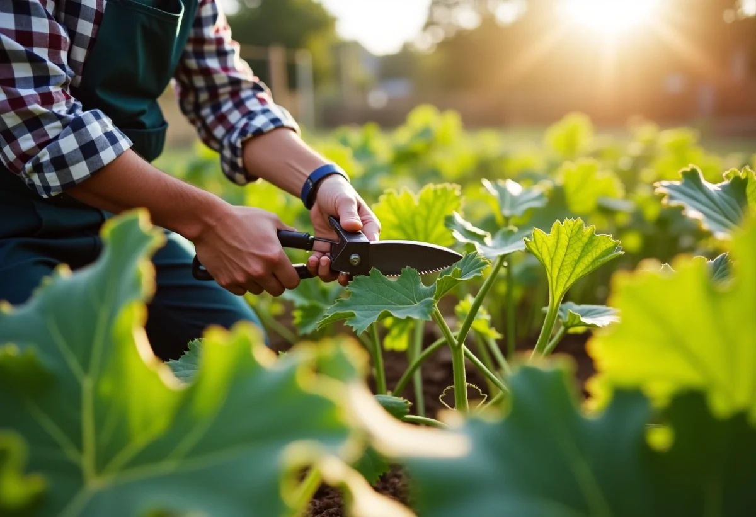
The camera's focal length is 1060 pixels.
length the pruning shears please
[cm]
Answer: 26.3 cm
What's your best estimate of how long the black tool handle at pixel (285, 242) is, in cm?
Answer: 12.9 cm
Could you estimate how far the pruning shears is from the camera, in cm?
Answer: 105.4 cm
